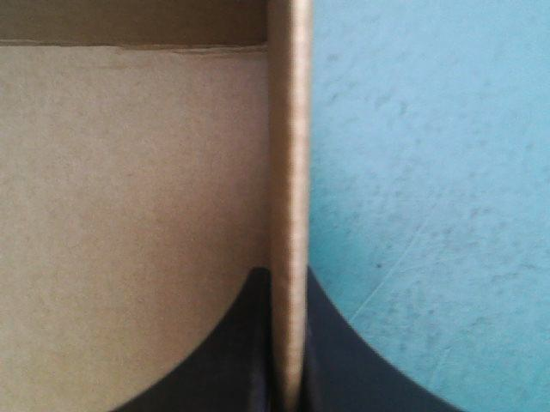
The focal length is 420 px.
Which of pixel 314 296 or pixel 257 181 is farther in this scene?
pixel 257 181

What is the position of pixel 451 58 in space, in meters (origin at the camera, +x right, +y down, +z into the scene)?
(0.078, -0.056, 0.187)

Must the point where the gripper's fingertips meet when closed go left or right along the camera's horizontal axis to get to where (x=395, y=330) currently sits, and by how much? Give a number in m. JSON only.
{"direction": "right", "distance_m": 0.053}

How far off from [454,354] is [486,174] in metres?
0.081

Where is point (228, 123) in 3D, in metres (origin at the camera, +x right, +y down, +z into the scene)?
(-0.019, -0.026, 0.177)

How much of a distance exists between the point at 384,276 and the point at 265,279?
99mm

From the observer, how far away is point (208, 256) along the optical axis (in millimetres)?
184

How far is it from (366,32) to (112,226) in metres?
0.140

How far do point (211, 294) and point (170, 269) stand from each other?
2.1cm

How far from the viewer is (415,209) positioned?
190mm

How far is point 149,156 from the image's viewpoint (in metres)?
0.180

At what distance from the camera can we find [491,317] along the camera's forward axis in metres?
0.191

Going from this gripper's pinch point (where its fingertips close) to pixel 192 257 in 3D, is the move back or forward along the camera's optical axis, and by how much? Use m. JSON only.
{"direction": "forward", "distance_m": 0.062}

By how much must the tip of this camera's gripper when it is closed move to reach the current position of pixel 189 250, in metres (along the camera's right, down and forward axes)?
(-0.038, -0.004, 0.061)

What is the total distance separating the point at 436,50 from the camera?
0.615 feet

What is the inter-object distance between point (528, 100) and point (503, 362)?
11.7 centimetres

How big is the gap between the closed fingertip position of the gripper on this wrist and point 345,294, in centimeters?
7.8

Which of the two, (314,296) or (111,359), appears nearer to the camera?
(314,296)

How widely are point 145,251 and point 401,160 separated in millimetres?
120

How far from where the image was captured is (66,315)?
0.619ft

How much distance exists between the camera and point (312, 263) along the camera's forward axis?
0.192m

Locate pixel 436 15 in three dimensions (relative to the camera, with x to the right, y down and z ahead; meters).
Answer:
(0.071, -0.074, 0.187)

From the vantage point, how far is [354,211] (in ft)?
0.627

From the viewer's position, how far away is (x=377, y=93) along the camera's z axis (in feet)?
0.620

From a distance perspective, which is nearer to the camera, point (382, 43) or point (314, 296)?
point (314, 296)
